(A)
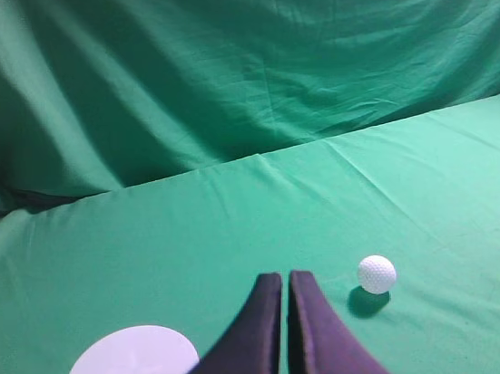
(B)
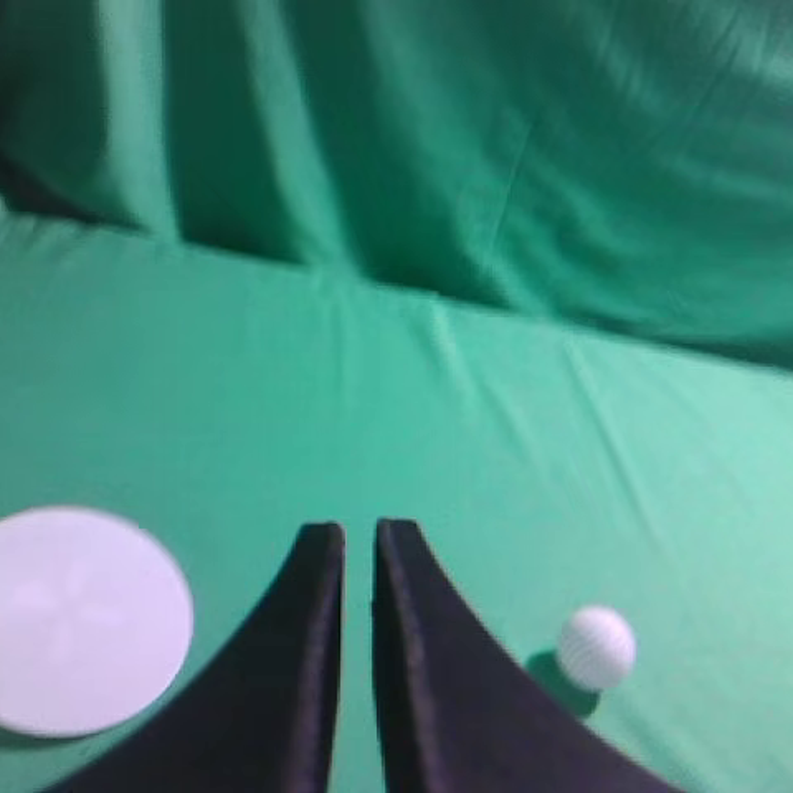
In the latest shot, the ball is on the right.
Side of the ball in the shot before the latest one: right.
